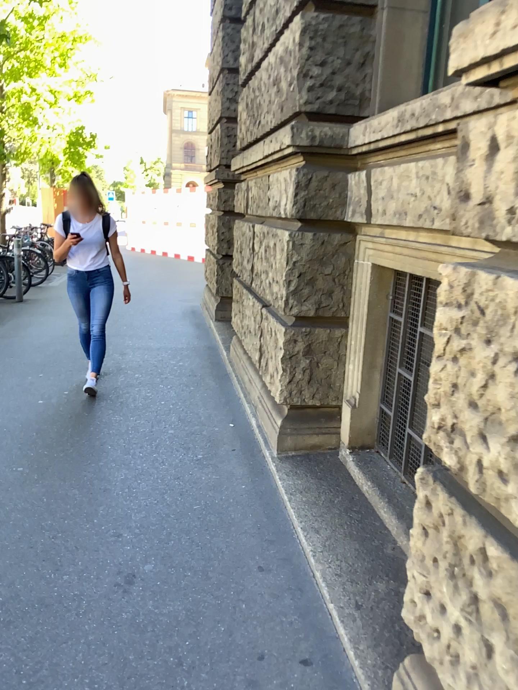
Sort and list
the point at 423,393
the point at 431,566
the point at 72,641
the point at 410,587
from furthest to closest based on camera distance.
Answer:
the point at 423,393, the point at 72,641, the point at 410,587, the point at 431,566

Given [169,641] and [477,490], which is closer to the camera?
[477,490]

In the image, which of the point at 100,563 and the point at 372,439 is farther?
the point at 372,439

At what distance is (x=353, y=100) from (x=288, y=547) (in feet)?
6.97

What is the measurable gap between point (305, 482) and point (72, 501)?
115 cm

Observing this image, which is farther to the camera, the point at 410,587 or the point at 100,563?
the point at 100,563

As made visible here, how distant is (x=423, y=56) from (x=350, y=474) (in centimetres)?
206

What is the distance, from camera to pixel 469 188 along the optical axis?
1197 millimetres

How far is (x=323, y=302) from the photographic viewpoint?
303 cm

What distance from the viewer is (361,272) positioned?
2.92 m

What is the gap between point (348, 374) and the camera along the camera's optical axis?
10.0ft

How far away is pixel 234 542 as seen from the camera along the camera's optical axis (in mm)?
2471

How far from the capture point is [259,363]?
3670mm

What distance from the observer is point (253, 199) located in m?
3.76

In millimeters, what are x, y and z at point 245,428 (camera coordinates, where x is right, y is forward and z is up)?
(-96, 3764, -562)

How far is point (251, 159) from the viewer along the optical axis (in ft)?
12.1

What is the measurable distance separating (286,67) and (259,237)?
0.98m

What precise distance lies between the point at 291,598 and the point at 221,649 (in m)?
0.35

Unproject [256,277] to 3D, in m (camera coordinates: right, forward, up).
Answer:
(-0.02, 3.67, 0.42)

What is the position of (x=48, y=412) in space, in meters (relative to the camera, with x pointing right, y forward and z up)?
(-1.47, 3.98, -0.48)

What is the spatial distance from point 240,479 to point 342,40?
2.26 metres

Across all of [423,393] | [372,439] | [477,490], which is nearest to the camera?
[477,490]

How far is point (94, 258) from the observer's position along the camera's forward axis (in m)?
4.36
